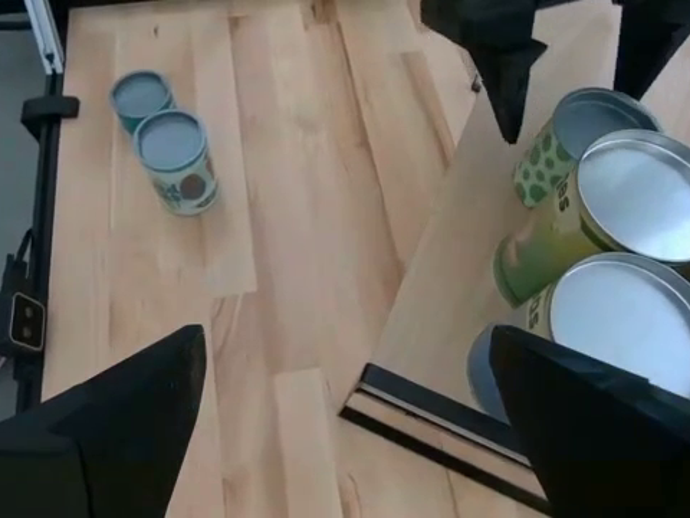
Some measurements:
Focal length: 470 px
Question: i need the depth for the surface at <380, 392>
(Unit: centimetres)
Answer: around 23.9 centimetres

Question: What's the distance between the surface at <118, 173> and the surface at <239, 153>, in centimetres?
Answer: around 12.8 centimetres

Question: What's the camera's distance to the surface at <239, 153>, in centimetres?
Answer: around 49.7 centimetres

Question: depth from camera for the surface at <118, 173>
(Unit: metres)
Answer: around 0.475 metres

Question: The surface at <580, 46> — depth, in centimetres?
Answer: around 39.4 centimetres

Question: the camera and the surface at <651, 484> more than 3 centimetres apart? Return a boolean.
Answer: true

